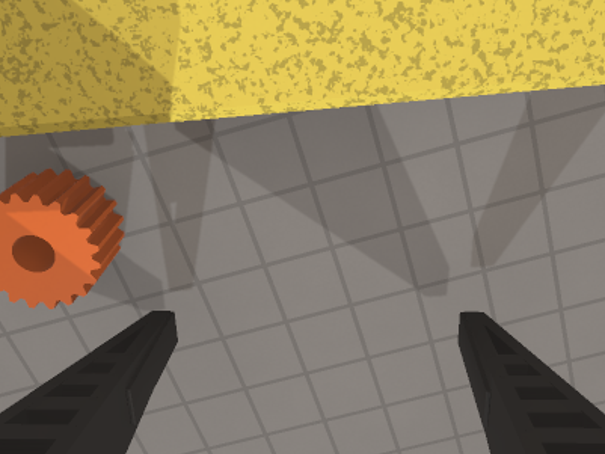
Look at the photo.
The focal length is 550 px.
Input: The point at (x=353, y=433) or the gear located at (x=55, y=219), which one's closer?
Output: The gear located at (x=55, y=219)
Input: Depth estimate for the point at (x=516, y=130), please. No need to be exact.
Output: 12 centimetres
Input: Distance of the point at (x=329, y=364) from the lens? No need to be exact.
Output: 16 centimetres
